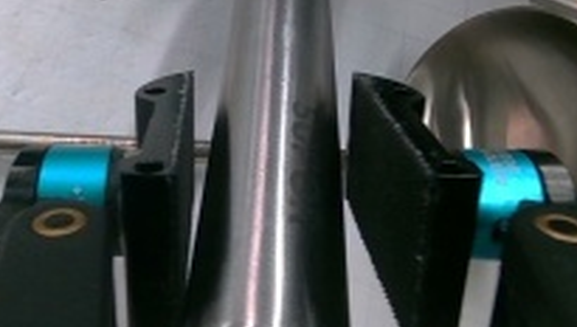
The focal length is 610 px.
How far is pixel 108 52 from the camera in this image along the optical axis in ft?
0.641

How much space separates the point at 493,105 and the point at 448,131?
0.015m

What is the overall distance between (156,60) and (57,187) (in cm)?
12.8

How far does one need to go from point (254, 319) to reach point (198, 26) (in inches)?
5.99

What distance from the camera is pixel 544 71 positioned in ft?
0.582

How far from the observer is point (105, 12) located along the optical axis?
20.2cm

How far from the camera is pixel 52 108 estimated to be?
0.595ft

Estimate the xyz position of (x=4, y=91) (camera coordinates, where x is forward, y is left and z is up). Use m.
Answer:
(0.179, 0.088, 0.022)

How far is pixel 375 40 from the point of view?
0.750ft

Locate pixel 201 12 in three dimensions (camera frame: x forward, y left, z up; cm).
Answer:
(21.3, 3.1, 5.4)

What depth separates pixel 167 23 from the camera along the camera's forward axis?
20.7cm

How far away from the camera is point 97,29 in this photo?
7.79 inches

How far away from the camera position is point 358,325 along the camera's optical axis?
7.04 inches

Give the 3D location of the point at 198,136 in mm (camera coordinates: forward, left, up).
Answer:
(191, 29, 9)

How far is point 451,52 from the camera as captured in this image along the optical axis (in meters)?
0.193
